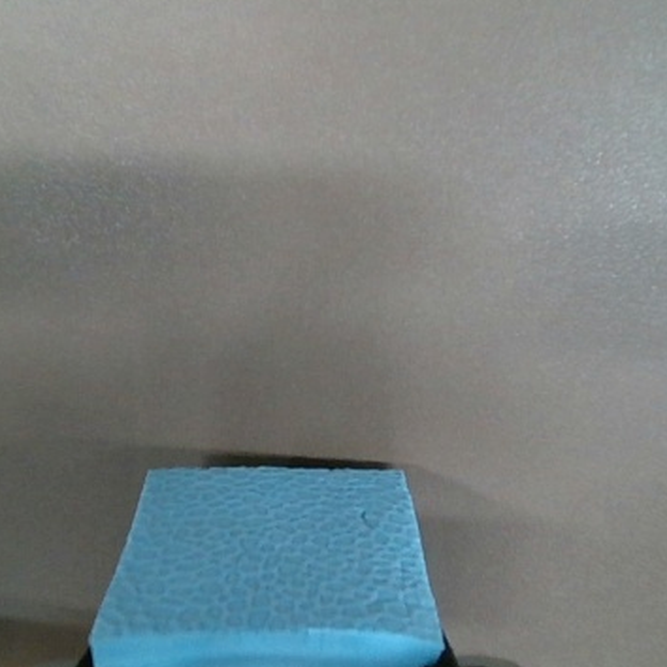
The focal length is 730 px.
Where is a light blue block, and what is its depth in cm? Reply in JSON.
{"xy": [268, 626], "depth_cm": 12.1}
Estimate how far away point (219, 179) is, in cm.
17.1
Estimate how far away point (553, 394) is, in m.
0.17
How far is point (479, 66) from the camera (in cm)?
16.0
